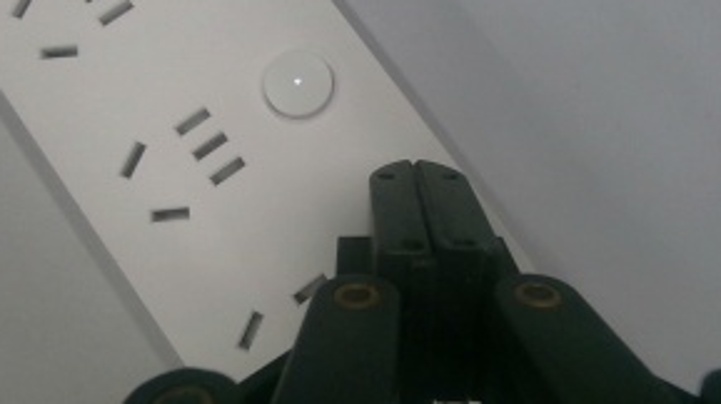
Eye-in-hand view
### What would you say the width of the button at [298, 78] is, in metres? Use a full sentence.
The button at [298, 78] is approximately 0.014 metres in width.

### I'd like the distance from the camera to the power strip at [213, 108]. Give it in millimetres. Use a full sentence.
The camera sees the power strip at [213, 108] at a depth of 111 millimetres.

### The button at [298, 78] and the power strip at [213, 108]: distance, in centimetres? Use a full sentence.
The 3D distance between the button at [298, 78] and the power strip at [213, 108] comes to 1.8 centimetres.

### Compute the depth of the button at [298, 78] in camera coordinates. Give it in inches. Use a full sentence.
Looking through the camera, the button at [298, 78] is about 4.4 inches away.

